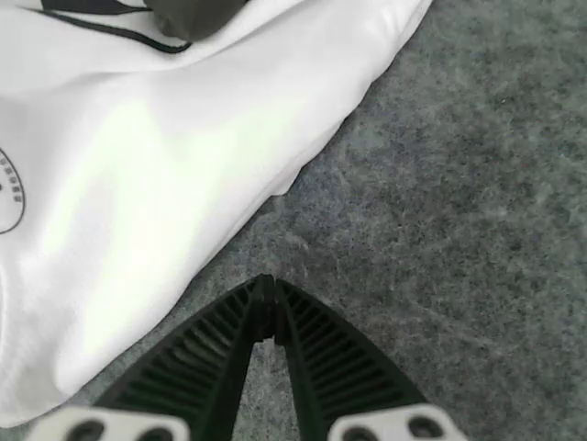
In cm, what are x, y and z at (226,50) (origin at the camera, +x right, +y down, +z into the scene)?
(-2.6, -5.9, 14.3)

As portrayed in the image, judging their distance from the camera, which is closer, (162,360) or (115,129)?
(162,360)

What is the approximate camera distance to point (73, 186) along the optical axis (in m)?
0.124

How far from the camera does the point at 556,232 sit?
12.7 cm

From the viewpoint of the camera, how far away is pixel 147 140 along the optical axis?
0.124 meters

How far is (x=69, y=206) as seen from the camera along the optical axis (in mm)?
124

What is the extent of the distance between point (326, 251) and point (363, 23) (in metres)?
0.076

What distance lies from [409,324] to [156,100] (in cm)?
10.4

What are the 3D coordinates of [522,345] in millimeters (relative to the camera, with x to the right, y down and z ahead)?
(66, 37, 124)

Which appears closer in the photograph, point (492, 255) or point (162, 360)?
point (162, 360)

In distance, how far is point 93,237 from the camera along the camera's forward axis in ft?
0.407

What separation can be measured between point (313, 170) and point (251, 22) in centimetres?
5.6

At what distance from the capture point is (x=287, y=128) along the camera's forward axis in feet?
0.406

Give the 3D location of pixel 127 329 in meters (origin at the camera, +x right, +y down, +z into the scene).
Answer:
(-0.052, 0.032, 0.124)

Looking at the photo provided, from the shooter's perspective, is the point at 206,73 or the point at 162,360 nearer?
the point at 162,360

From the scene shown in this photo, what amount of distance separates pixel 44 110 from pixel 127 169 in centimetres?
3.6

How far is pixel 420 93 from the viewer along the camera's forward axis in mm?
135

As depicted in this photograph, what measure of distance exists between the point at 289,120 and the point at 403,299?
0.065m

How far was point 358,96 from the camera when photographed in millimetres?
135

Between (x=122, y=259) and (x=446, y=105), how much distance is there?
0.366ft

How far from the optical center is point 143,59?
0.462ft
